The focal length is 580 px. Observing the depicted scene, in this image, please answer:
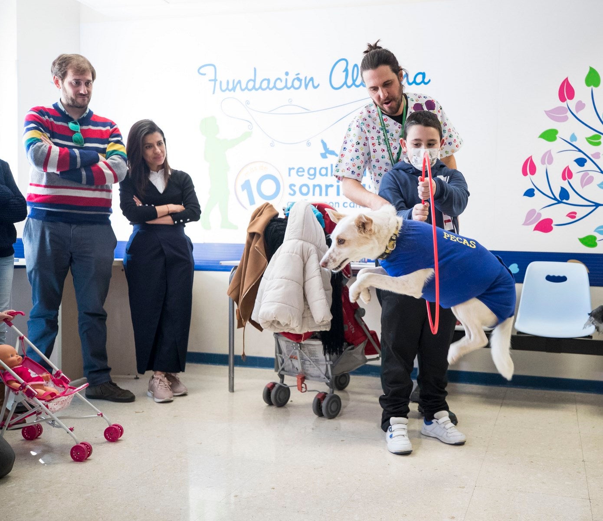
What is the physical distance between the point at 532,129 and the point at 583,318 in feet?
4.33

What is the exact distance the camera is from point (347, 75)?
4348 millimetres

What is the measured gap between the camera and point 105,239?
3.55 m

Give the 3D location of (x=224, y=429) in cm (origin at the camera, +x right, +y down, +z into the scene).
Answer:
(-41, 90, 310)

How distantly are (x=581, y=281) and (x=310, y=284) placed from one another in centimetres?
190

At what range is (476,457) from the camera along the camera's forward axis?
107 inches

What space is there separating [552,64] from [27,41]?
148 inches

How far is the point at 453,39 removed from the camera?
4.12m

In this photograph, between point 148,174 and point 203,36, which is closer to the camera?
point 148,174

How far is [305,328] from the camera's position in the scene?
3.21 meters

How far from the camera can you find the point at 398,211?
2188 mm

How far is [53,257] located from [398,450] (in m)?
2.19

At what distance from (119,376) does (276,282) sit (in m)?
1.89

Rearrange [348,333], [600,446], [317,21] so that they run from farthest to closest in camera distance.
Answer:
[317,21] → [348,333] → [600,446]

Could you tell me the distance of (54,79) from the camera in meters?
3.39

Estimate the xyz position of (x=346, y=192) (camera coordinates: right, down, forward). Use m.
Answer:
(0.20, -0.30, 2.56)

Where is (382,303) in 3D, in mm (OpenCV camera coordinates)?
(404, 216, 2906)

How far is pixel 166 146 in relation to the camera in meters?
4.56

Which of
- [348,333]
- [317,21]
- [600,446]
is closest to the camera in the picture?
[600,446]

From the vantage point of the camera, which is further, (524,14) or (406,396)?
(524,14)

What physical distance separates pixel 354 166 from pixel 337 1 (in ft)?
7.18

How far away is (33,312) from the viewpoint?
336cm

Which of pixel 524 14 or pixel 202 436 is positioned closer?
pixel 202 436
